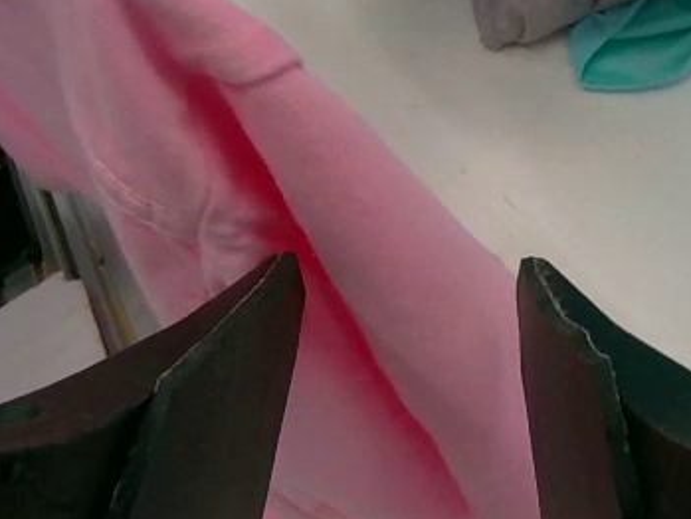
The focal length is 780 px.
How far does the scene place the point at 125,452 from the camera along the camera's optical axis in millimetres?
71

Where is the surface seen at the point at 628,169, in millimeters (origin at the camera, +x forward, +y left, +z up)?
(435, -165, 52)

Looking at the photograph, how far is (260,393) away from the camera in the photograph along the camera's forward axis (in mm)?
117

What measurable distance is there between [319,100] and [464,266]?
4.3cm

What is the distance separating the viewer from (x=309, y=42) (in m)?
0.58

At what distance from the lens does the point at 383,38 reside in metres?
0.55

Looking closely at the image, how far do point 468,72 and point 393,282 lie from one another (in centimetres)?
39.5

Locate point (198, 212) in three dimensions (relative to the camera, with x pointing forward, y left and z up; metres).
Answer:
(0.152, 0.027, 0.009)

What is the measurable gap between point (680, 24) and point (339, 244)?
1.311 ft

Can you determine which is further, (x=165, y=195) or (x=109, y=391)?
(x=165, y=195)

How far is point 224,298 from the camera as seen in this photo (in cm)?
12.2

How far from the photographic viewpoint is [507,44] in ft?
1.67

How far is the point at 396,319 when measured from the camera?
0.15 metres

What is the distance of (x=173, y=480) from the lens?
3.23 inches

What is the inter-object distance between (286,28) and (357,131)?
1.589 feet

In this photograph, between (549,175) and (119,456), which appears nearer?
(119,456)

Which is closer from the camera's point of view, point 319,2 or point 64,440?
point 64,440
